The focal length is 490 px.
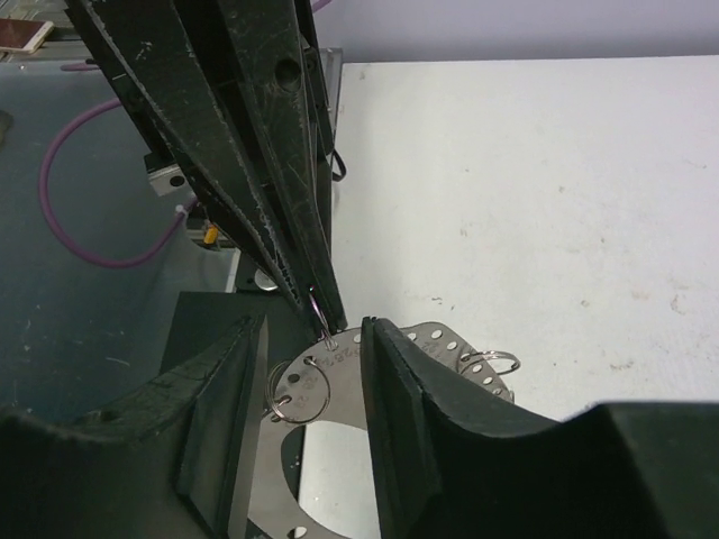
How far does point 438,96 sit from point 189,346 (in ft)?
1.38

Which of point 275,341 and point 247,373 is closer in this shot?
point 247,373

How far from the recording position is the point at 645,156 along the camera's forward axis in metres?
0.55

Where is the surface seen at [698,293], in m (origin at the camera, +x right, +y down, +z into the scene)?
(0.299, 0.021, 0.451)

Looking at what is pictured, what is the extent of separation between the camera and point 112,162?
56.1 centimetres

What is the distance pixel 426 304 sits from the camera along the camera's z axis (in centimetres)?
44.9

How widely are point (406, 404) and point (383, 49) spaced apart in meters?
0.66

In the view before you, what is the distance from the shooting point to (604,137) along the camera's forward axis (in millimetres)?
562

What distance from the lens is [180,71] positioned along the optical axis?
5.15 inches

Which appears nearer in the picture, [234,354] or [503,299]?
[234,354]

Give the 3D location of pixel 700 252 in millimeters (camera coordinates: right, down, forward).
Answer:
(317, -16, 475)

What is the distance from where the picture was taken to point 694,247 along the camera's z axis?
0.48 meters

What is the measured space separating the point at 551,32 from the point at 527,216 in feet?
0.96

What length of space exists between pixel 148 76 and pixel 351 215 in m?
0.38

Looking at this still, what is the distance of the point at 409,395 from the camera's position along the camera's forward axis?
8.6 cm

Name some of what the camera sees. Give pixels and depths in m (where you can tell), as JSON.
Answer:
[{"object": "phone", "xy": [7, 35], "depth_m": 0.720}, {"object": "keyring", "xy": [512, 358]}, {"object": "purple cable", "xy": [47, 210]}]

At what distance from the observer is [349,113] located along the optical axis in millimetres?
598

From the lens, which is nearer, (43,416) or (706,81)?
(43,416)
